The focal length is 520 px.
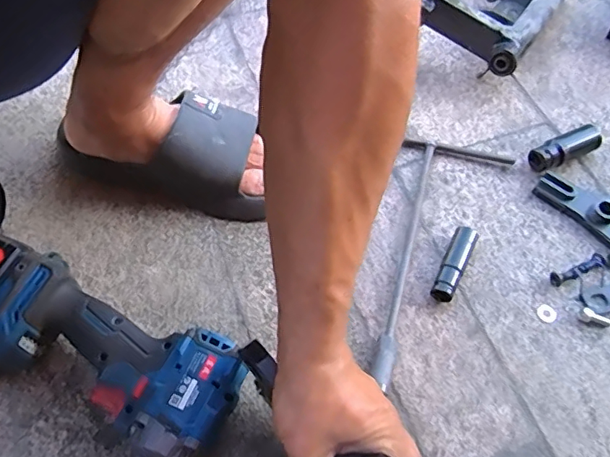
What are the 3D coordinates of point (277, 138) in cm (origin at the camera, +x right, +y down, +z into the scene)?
(-1.4, -4.7, 27.2)

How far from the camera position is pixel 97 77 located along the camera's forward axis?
433 millimetres

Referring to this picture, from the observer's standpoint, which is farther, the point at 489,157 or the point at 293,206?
the point at 489,157

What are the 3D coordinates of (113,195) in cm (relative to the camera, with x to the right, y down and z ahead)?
(-19.8, -3.4, 54.2)

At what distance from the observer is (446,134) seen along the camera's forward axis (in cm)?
58.3

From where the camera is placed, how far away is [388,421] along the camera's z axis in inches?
12.76

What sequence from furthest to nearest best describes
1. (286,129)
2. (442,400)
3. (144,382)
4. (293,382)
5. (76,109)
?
(76,109) > (442,400) > (144,382) > (293,382) > (286,129)

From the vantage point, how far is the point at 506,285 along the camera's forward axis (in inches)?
19.42

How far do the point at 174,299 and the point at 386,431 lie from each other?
0.798ft

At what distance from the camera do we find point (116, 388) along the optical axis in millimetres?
396

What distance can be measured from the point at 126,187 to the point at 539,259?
422mm

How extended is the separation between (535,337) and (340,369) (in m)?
0.237

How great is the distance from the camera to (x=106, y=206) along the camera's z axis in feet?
1.754

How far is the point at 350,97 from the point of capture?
23.7 cm

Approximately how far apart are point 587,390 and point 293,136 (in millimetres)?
357

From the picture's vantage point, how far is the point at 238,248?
51.1 centimetres

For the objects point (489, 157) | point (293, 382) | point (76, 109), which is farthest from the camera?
point (489, 157)

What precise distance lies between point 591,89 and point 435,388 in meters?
0.417

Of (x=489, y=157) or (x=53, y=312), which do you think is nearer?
(x=53, y=312)

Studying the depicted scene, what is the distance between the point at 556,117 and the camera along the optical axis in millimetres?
598

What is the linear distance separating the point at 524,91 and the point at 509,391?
0.361 metres

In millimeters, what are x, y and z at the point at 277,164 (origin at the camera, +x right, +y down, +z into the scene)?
(-15, -34, 281)
